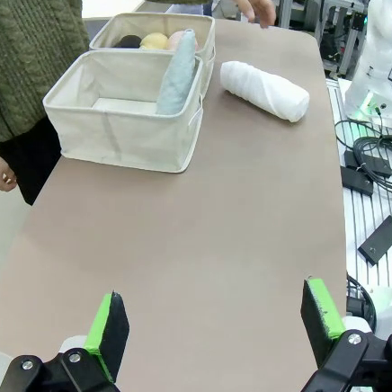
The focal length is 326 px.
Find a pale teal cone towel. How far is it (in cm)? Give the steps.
Position in the image: (178, 71)
Opposite edges: (167, 69), (193, 78)
Apparent size = sqrt((193 - 167)**2 + (78 - 69)**2) = 28 px
Real size ~ 5.3 cm
Distance = focal length * real size / apparent size = 326 * 5.3 / 28 = 61.7 cm
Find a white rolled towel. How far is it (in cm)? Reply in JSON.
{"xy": [265, 88], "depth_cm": 69.3}
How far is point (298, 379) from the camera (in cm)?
40.9
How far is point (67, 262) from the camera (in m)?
0.528
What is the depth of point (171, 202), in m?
0.596
